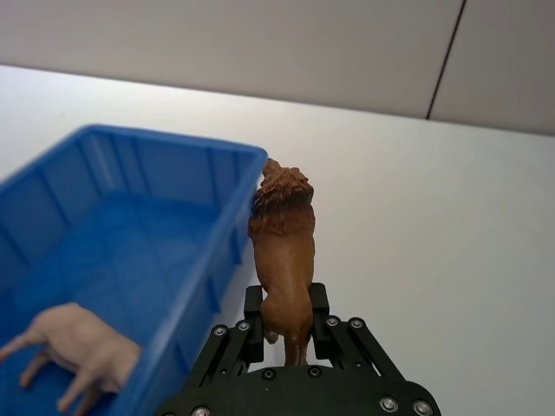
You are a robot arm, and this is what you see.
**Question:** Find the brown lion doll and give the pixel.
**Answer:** (283,235)

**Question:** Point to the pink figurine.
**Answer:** (74,346)

